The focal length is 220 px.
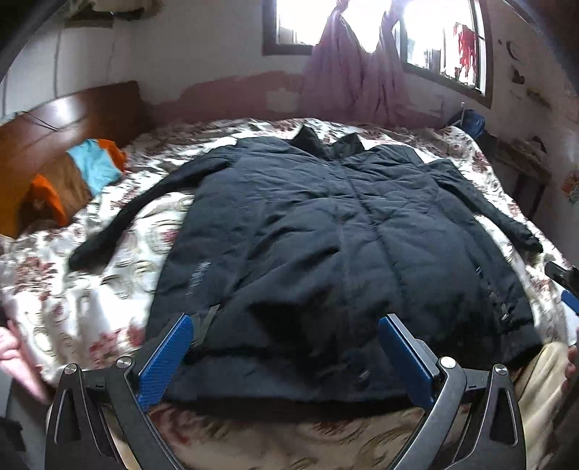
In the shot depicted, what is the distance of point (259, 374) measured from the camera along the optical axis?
0.476 ft

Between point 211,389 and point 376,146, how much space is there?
67.1cm

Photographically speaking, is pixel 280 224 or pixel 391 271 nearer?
pixel 391 271

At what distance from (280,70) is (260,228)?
52.87 inches

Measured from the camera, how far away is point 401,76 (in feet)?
3.083

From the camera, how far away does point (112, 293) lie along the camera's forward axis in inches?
8.36

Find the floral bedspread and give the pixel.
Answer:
(94,289)

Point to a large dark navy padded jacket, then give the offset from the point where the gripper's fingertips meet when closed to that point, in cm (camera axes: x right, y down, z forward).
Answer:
(326, 246), offset (4.4, -3.9, 10.8)

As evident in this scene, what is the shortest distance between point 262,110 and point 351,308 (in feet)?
4.716

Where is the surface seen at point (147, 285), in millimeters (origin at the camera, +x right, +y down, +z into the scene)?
(-168, 43, 232)

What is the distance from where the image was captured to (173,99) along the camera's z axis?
1149 mm

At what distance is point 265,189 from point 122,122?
4.189 ft

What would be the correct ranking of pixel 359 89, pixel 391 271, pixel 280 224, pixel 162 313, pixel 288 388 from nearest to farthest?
pixel 288 388 → pixel 162 313 → pixel 391 271 → pixel 280 224 → pixel 359 89

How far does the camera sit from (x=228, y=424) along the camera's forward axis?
0.151m

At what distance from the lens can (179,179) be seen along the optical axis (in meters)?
0.356

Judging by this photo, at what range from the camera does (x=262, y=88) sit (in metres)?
1.137

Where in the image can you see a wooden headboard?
(54,123)

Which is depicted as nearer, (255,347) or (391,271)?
(255,347)

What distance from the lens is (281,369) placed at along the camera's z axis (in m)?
0.153

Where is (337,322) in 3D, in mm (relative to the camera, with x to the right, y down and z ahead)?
(43, 60, 175)

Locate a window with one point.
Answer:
(362, 21)
